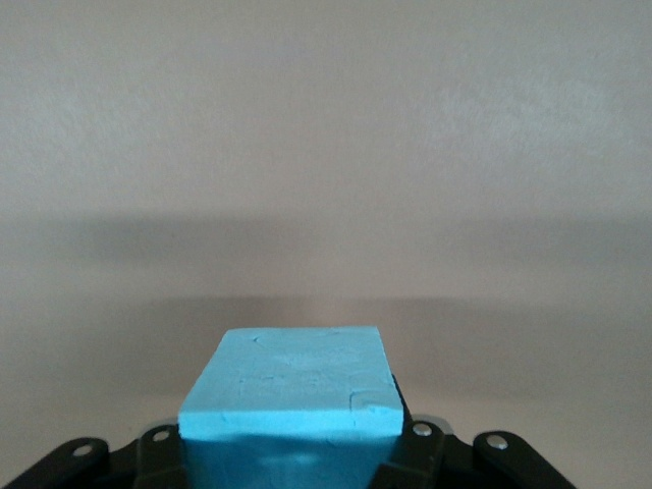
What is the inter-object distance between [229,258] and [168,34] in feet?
0.47

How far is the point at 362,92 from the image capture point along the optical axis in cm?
23.9

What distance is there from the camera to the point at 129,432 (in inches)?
11.16

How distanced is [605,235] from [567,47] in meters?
0.12

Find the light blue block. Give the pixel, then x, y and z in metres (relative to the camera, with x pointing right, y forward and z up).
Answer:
(290, 385), at (-0.011, 0.118, -0.042)

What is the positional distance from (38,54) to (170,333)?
7.62 inches

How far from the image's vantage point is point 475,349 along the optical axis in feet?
0.87

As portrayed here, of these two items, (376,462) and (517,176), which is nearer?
(376,462)

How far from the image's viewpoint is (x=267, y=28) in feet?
0.77

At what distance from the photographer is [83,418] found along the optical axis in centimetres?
28.3

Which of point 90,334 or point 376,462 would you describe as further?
point 90,334

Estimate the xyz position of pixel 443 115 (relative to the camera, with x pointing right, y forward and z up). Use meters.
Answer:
(0.070, 0.239, 0.080)

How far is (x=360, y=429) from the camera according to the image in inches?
4.22

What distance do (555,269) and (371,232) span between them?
0.12 m

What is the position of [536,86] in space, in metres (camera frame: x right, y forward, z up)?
(0.125, 0.235, 0.096)

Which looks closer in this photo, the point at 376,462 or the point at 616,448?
the point at 376,462

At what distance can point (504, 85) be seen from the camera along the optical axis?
0.23m

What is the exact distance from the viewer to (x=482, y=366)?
266 millimetres
